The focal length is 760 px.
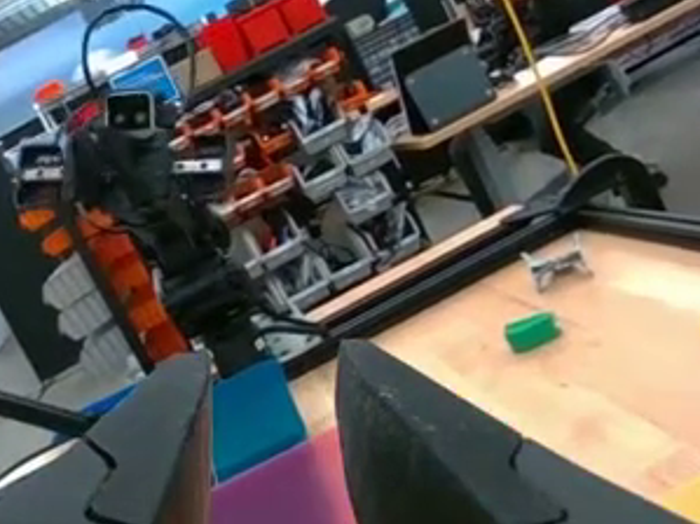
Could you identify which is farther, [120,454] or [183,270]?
[183,270]

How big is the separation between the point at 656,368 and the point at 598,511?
48.7 cm

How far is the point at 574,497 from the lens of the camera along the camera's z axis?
0.068 metres

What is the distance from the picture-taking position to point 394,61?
234.0 centimetres

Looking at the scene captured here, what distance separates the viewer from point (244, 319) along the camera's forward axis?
766 millimetres

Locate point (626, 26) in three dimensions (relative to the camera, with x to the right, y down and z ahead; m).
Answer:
(0.860, -0.757, 2.628)

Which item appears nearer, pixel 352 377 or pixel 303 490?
pixel 352 377

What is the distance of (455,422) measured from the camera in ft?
0.267

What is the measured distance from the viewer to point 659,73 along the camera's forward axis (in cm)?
526.4

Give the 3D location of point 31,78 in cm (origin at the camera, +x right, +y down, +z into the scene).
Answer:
(-201.6, -116.9, 450.4)

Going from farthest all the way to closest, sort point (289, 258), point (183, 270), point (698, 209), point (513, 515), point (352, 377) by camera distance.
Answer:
point (698, 209) > point (289, 258) > point (183, 270) > point (352, 377) > point (513, 515)

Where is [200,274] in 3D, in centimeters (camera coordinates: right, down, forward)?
(-14.7, 1.3, 72.4)

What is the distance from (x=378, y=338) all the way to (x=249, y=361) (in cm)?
13.0

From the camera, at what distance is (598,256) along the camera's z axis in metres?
0.728

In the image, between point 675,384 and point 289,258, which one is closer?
point 675,384

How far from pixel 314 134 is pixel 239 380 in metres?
1.748

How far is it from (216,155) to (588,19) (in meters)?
2.635

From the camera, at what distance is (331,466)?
1.537 feet

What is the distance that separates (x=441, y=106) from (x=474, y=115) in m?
0.100

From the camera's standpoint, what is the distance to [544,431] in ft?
1.655

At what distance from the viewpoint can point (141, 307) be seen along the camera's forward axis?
2681 millimetres

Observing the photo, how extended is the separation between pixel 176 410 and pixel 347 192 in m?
2.344

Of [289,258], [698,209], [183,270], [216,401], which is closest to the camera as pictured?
[216,401]
